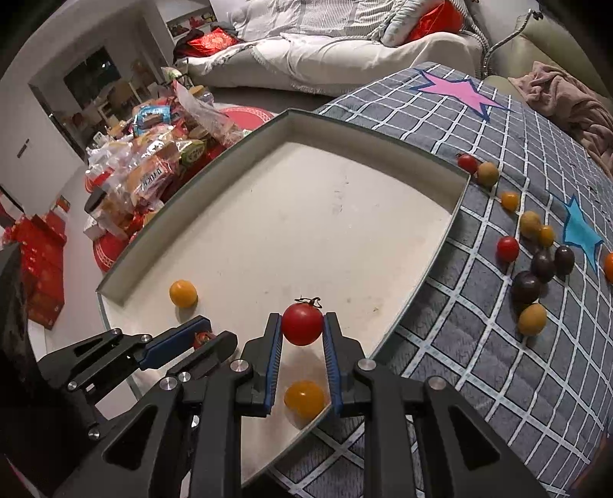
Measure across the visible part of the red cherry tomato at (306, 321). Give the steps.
Actual size ≈ 2.1 cm
Endpoints: (281, 321), (323, 321)
Size in pixels = 323 - 281 = 42 px
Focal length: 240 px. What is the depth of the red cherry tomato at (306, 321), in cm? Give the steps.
Distance from the camera = focal length * actual size / size in pixels = 240 * 2.1 / 42 = 12.0 cm
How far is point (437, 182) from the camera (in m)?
0.18
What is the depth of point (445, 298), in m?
0.14
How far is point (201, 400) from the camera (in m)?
0.07
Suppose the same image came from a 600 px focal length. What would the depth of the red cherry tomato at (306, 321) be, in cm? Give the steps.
Distance from the camera = focal length * actual size / size in pixels = 600 * 2.1 / 42 = 30.0 cm
